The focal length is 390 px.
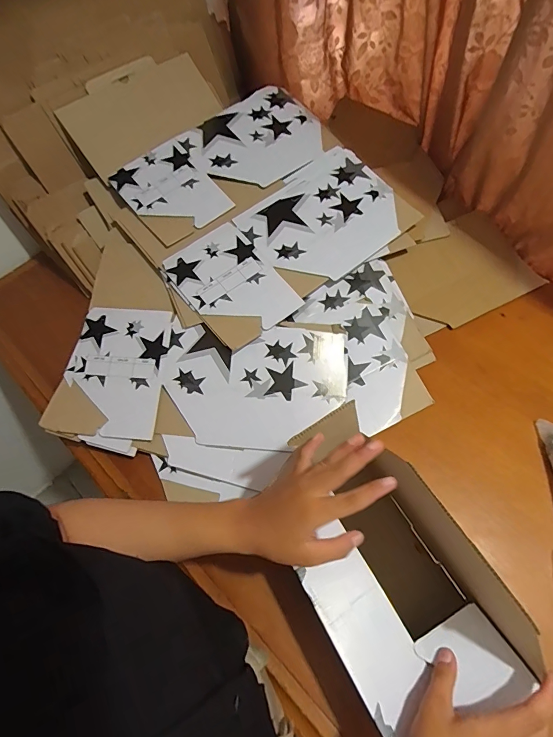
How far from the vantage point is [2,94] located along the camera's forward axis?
0.687 m

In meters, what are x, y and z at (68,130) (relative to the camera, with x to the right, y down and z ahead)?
(-0.404, -0.463, 0.762)

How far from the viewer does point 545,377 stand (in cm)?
61.7

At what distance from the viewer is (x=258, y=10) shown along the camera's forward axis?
0.791 metres

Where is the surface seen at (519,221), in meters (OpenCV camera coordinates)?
(0.435, -0.264, 0.701)

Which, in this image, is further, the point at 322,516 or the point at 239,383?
the point at 239,383

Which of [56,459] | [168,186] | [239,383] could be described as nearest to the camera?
[239,383]

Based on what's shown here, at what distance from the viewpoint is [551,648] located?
45.5 centimetres

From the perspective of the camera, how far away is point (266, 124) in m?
0.765

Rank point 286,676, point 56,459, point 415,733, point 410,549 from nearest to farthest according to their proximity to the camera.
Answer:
1. point 415,733
2. point 286,676
3. point 410,549
4. point 56,459

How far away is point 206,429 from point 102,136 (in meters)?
0.684

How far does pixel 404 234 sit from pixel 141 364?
500 mm

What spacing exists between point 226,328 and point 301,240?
0.683ft

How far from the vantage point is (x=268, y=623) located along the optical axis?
0.486m

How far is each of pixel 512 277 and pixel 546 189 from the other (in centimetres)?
15.3

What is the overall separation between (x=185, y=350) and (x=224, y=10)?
0.820 meters

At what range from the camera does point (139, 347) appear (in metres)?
0.618

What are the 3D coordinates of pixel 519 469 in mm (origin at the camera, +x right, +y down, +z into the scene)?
(343, 142, 552)

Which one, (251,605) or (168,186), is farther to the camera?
(168,186)

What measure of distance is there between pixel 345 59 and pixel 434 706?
1027mm

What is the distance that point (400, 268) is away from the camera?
2.258ft

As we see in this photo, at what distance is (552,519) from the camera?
1.688ft

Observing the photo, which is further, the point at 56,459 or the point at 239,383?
the point at 56,459
